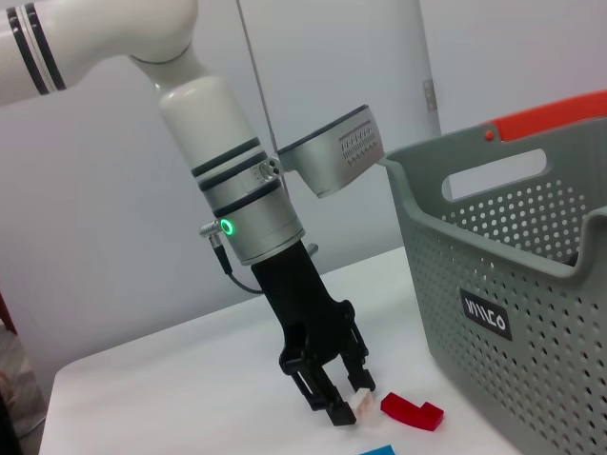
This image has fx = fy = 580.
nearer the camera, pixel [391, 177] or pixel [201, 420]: Pixel [391, 177].
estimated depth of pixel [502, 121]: 0.552 m.
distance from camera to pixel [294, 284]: 0.460 m.
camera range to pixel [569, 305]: 0.292 m.
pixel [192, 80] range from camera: 0.443 m.
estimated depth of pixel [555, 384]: 0.328 m.
